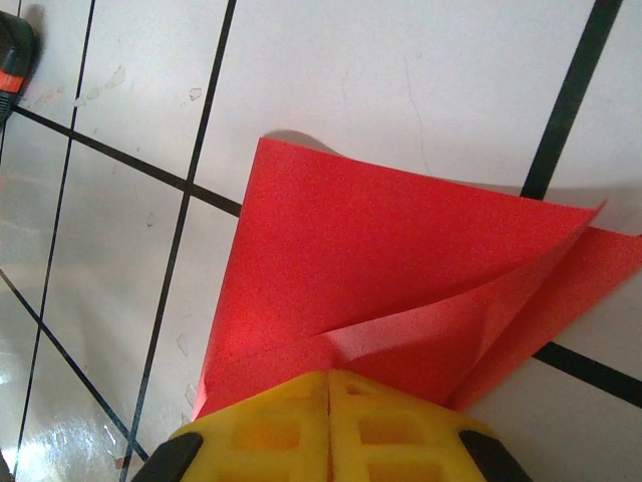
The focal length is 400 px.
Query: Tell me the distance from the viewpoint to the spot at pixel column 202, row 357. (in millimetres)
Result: 127
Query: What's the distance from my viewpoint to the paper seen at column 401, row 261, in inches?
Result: 3.3
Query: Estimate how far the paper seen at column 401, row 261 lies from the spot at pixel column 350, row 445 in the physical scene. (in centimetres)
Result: 3.8
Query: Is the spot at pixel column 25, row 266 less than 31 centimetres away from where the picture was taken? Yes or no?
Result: yes
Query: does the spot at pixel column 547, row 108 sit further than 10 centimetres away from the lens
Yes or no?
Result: no
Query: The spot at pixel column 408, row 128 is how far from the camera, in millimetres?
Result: 86
